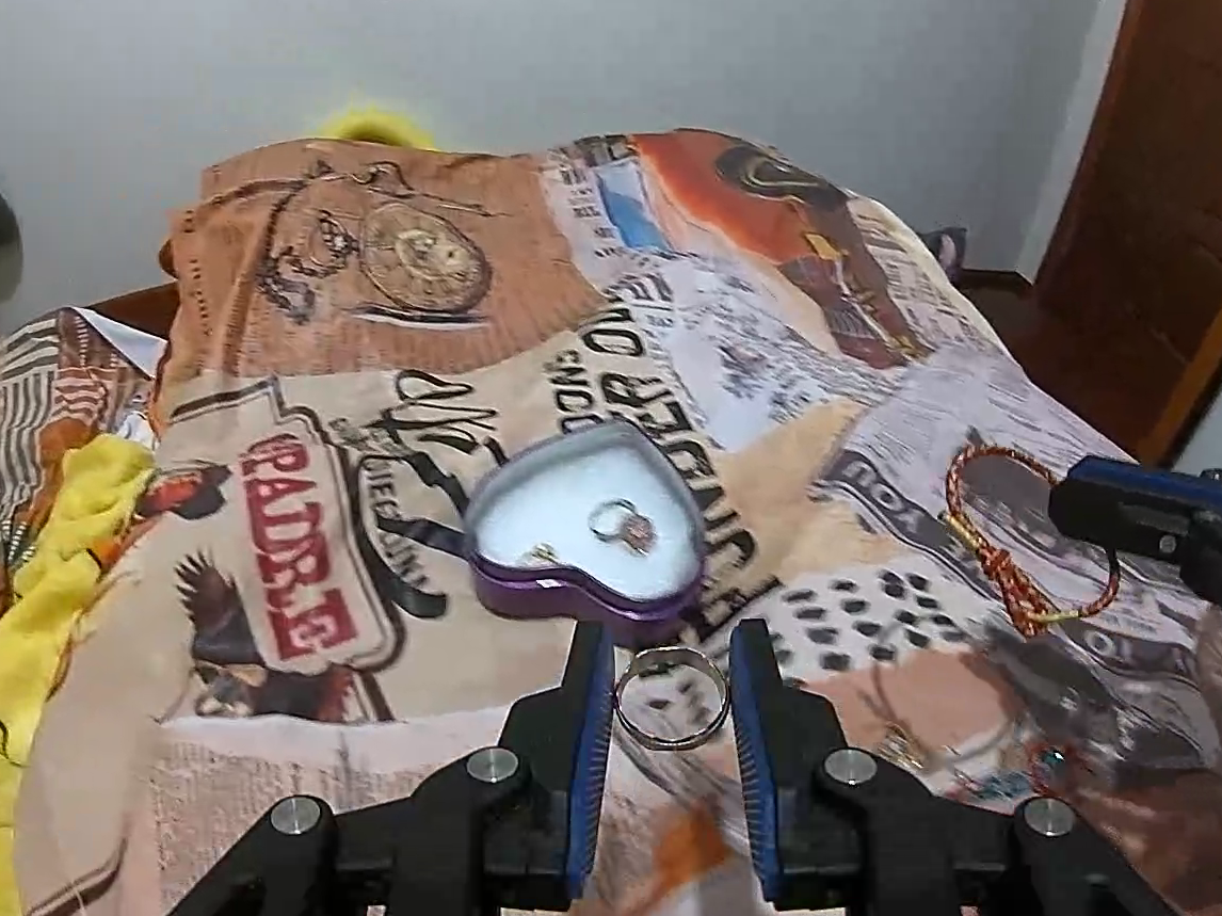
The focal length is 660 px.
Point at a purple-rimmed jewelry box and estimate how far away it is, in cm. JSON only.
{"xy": [515, 591], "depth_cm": 25.4}
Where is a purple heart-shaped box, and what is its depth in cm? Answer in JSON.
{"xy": [545, 499], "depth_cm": 27.7}
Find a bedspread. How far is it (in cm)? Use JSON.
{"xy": [385, 321], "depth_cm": 47.1}
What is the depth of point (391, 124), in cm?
111.8
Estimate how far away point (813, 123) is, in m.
1.457
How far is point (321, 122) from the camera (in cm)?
104.8
